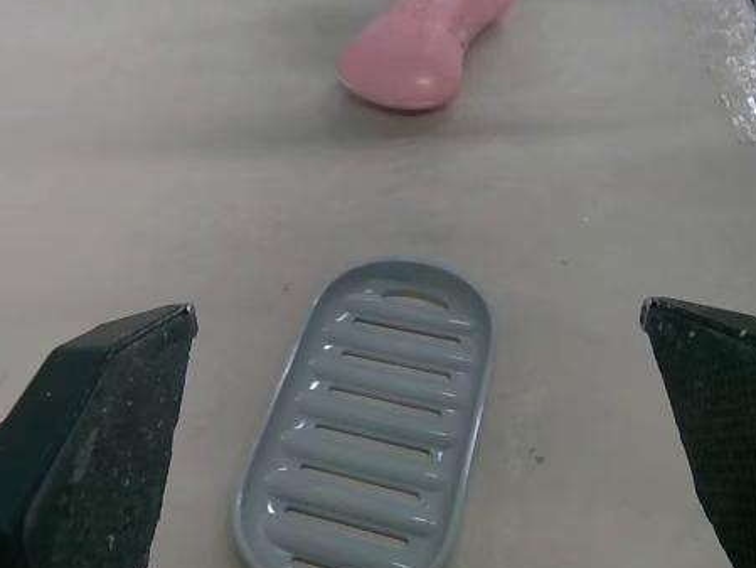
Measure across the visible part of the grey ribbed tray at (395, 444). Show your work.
Real span: about 5.7 cm
Endpoints: (275, 397), (467, 473)
Span in pixels = sqrt((467 - 275)^2 + (473 - 397)^2) = 206 px
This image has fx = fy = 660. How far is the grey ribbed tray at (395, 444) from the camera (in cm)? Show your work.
Depth = focal length * real span / span in pixels = 660 * 5.7 / 206 = 18.3 cm
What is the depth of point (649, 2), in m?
0.30
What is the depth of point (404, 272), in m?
0.21
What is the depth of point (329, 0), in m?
0.30
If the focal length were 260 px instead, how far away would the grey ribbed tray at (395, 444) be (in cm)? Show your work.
Depth = focal length * real span / span in pixels = 260 * 5.7 / 206 = 7.2 cm
